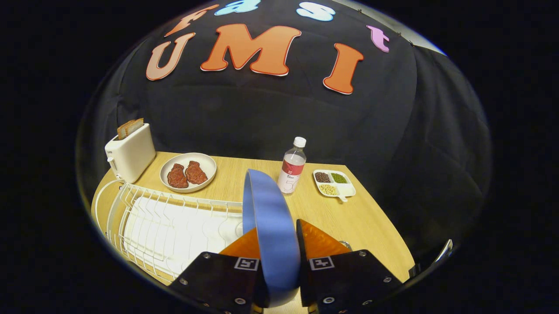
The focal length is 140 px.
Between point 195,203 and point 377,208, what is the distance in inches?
22.38

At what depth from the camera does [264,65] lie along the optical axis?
419mm

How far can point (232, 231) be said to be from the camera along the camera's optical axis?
0.883 feet

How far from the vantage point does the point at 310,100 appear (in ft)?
1.74

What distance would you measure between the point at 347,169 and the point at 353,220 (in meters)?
0.34

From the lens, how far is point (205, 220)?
0.902 feet

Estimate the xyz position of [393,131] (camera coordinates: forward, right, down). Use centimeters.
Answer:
(60.5, 60.5, -19.7)

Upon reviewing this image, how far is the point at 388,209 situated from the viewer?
2.541ft

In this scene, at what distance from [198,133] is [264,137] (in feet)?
1.01

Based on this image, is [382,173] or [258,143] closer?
[258,143]

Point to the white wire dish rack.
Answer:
(170, 226)

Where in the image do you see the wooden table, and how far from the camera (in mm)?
(349, 218), 357 mm

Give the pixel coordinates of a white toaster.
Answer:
(130, 152)

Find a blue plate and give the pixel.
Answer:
[268, 218]

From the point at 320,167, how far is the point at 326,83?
42.1cm

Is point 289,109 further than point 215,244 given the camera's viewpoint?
Yes

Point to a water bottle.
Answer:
(292, 168)

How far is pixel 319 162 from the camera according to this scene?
28.41 inches

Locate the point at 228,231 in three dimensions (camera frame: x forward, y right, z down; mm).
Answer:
(266, -124, 175)

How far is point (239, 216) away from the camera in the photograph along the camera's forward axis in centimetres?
31.0

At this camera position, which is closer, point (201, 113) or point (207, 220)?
point (207, 220)

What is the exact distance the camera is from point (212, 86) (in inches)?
17.34
